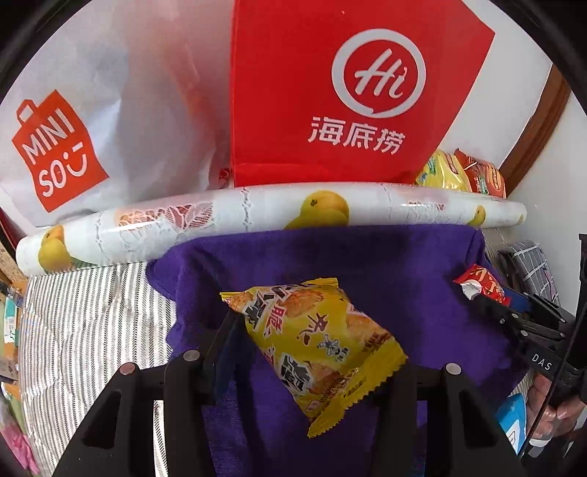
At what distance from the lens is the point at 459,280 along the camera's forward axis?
7.75 inches

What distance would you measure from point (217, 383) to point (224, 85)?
0.257 m

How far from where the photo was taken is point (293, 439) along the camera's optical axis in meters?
0.118

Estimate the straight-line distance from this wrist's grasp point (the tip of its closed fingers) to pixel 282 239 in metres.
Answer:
0.062

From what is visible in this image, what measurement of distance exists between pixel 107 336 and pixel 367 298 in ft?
0.757

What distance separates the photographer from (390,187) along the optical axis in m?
0.189

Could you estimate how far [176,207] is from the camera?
146mm

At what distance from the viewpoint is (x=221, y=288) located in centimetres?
16.4

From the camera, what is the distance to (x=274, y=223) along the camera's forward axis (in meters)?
0.165

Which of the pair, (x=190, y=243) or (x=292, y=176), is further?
(x=292, y=176)

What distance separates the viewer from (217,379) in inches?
2.62

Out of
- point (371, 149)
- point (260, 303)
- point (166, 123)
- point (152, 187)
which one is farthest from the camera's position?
point (371, 149)

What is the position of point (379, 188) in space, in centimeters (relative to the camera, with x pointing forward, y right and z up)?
(18.5, 8.1, 5.9)

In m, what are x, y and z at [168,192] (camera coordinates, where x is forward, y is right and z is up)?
(0.168, -0.103, 0.053)

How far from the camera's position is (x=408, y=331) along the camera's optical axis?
0.174 m

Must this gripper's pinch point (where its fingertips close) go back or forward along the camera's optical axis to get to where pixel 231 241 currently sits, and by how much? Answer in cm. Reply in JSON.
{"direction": "forward", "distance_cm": 3.0}

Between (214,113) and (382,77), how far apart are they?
0.510 ft

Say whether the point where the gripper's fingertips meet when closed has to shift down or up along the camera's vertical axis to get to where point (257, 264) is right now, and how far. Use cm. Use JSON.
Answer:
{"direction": "up", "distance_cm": 2.7}

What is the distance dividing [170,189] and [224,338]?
145 mm

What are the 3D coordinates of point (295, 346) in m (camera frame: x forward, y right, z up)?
(0.083, 0.002, -0.036)

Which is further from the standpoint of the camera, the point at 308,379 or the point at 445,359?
the point at 445,359

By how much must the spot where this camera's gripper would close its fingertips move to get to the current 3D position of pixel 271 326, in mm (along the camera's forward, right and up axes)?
(-39, -7, 5)

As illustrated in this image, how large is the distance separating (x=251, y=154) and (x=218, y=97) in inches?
3.41

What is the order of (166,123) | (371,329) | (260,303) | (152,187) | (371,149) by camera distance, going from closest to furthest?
1. (371,329)
2. (260,303)
3. (166,123)
4. (152,187)
5. (371,149)

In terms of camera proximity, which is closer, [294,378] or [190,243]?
[294,378]

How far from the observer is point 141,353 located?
13.7 cm

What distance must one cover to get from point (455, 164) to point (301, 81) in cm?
32.7
